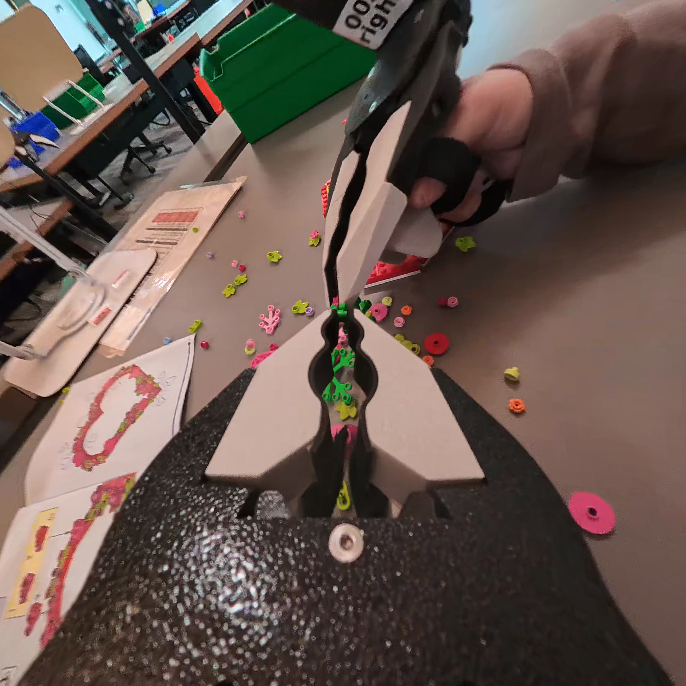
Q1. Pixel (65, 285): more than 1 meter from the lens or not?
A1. yes

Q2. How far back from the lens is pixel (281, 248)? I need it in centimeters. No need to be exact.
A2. 32 centimeters.

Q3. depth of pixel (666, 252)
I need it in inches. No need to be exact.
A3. Close to 7 inches.

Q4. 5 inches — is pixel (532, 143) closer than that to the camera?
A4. no

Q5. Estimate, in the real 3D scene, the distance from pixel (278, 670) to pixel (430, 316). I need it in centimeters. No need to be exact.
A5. Estimated: 20 centimeters.

